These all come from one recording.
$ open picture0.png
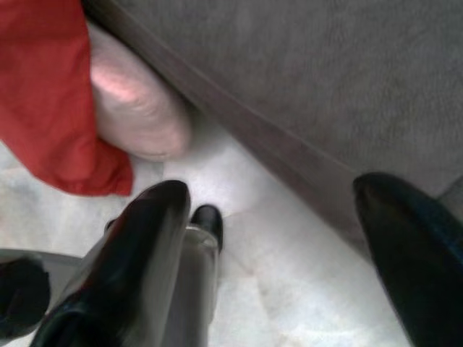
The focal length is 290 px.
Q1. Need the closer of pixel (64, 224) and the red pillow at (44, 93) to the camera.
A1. the red pillow at (44, 93)

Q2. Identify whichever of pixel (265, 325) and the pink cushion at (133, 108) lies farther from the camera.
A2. pixel (265, 325)

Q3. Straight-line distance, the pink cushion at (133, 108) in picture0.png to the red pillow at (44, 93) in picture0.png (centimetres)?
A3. about 9.5 centimeters

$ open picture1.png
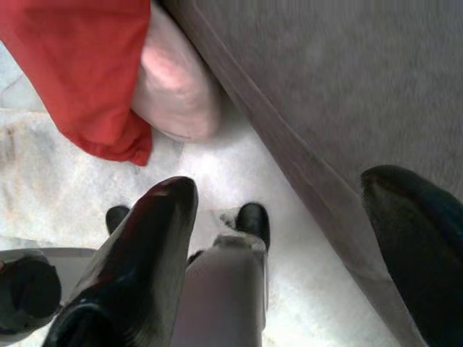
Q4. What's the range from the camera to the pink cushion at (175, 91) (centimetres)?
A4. about 35.3 centimeters

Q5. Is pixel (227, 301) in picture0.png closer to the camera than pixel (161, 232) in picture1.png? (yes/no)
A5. no

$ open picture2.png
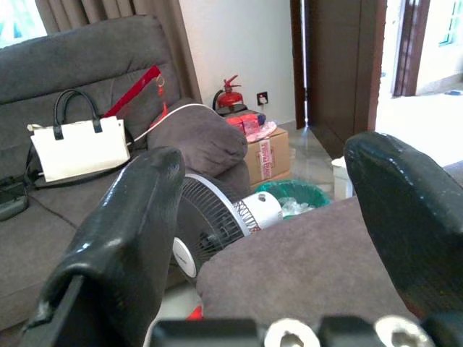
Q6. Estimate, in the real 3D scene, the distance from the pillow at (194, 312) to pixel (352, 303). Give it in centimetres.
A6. about 24.2 centimeters

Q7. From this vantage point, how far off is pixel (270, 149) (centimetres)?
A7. about 116.3 centimeters

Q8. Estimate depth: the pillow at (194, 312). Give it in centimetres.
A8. about 46.3 centimeters

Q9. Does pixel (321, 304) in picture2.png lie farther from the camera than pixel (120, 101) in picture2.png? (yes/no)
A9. no

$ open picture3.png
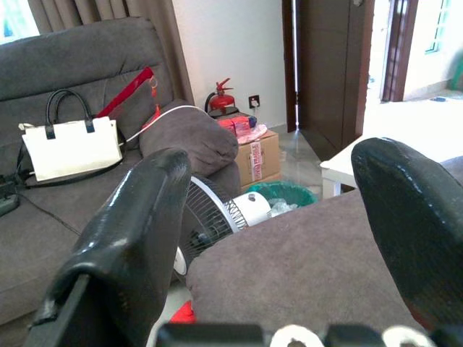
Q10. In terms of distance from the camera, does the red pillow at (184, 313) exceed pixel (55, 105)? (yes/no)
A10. no

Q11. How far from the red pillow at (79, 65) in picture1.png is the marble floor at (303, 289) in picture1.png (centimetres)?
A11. about 58.9 centimeters

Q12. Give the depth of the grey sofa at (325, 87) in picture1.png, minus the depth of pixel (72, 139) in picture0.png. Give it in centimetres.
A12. -13.7 centimeters

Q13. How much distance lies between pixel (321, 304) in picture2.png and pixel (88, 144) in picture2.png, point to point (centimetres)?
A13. about 95.7 centimeters

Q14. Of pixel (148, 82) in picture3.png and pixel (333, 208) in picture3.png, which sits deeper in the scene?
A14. pixel (148, 82) in picture3.png

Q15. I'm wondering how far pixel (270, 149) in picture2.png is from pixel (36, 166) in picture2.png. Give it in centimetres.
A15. about 87.6 centimeters

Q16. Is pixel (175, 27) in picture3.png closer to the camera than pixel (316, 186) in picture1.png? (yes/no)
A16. no

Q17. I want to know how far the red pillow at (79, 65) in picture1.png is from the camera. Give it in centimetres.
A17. about 28.2 centimeters

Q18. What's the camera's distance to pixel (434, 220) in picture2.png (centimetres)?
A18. about 5.9 centimeters

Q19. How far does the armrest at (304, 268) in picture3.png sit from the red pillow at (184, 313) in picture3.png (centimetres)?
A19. about 21.0 centimeters

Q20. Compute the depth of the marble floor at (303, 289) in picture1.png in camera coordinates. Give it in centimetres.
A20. about 62.9 centimeters

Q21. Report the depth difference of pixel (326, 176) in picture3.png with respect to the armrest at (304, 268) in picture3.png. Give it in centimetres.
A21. about 65.3 centimeters

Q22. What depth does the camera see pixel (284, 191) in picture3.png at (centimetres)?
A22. about 112.1 centimeters

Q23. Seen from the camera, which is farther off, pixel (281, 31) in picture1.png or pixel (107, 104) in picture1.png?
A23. pixel (107, 104) in picture1.png

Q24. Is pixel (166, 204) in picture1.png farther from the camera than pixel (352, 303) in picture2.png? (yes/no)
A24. no

